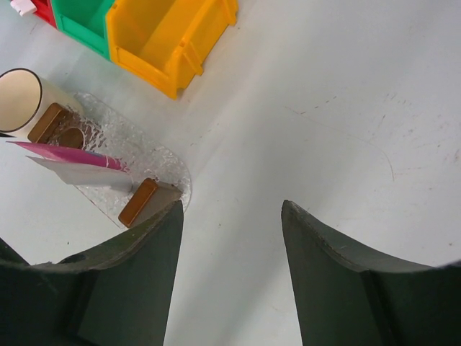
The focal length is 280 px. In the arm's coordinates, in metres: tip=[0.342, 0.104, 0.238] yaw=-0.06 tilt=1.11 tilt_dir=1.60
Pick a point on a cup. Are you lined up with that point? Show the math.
Cup: pixel (27, 94)
Where the gripper would land, going straight down: (264, 223)
Error right in the picture ≈ -0.319 m
Error up in the picture ≈ 0.181 m
Picture right, in the arm's axes = (cos(yaw), sin(yaw)) = (cos(-0.06), sin(-0.06)) = (0.998, -0.060)
Picture up, in the arm's axes = (-sin(yaw), cos(yaw)) = (0.060, 0.998)
Move = error right × picture right + error up × picture up = -0.319 × (0.998, -0.060) + 0.181 × (0.060, 0.998) = (-0.308, 0.200) m
Target = tip + move = (0.342, 0.104) + (-0.308, 0.200) = (0.034, 0.304) m
Distance to move = √((-0.308)² + 0.200²) = 0.367 m
Lined up (within 0.02 m)? 0.367 ≥ 0.02, so no
